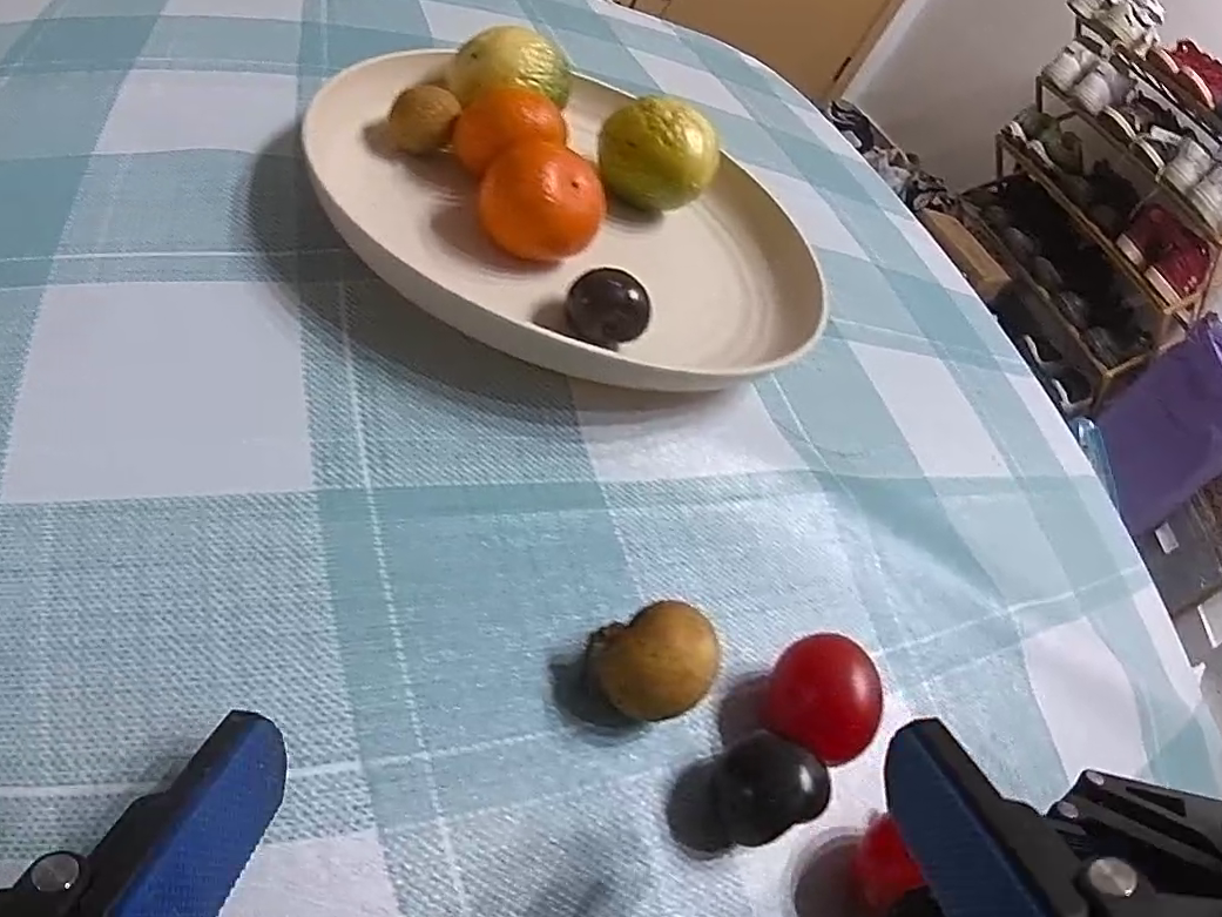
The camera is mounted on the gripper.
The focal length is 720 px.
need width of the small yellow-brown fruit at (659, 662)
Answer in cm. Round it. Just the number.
3
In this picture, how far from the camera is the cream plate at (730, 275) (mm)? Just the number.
279
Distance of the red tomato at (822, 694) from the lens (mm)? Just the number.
156
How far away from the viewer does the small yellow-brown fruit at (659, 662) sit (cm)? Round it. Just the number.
14
